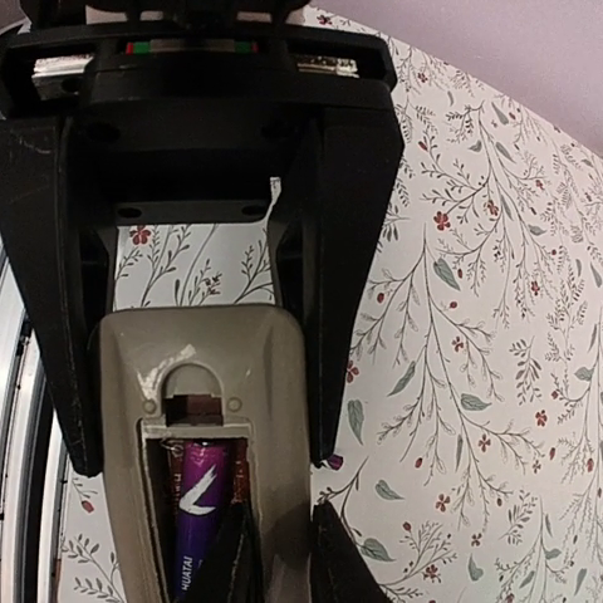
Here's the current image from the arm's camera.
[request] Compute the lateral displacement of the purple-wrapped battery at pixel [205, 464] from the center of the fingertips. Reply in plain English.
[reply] Just about 0.016 m left.
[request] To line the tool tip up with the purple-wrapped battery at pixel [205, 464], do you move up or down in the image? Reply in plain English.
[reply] Head up to aim at the purple-wrapped battery at pixel [205, 464].
